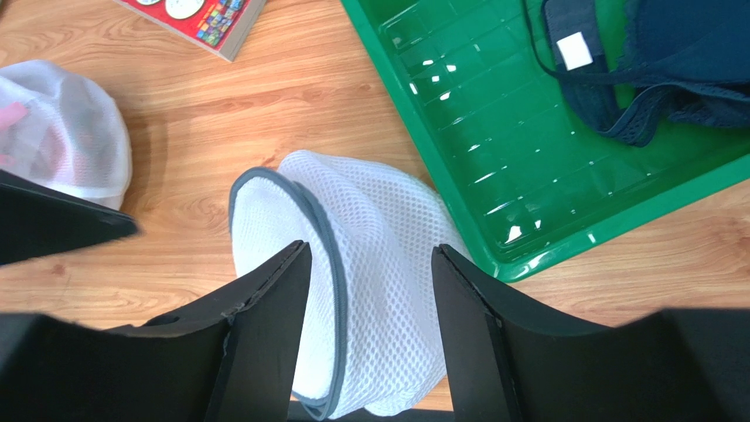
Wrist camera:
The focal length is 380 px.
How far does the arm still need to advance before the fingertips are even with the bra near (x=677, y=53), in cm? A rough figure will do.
14 centimetres
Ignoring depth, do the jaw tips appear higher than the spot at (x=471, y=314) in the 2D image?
yes
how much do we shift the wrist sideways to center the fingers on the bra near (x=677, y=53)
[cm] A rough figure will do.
right 19 centimetres
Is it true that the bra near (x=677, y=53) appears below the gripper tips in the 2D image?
no
